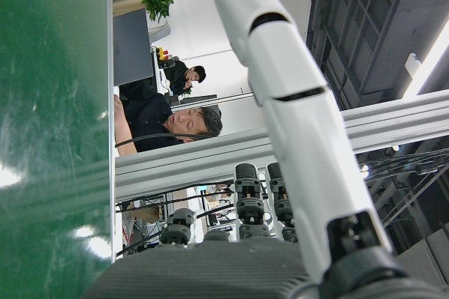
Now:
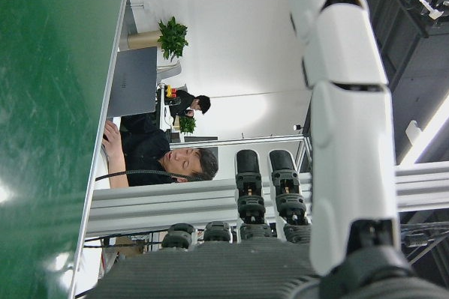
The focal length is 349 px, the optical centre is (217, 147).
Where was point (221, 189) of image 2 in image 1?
[229, 143]
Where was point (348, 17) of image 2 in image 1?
moved
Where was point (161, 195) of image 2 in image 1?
[172, 157]
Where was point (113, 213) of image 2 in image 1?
[128, 179]
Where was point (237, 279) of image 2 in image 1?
on the gripper
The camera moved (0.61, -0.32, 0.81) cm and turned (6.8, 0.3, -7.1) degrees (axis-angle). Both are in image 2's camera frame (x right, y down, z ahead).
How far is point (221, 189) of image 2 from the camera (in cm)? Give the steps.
Match in image 1: (229, 143)
Lens distortion: small
Corrected for the turn = (229, 143) rotated by (-6.8, -0.3, 7.1) degrees = (225, 186)
Parallax in x = 225 - 221 = 4 px, too small to triangulate
Estimated depth ≈ 50.6 cm
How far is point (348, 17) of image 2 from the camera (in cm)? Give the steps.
Match in image 1: it moved, so can't triangulate
Estimated depth ≈ 7.9 cm
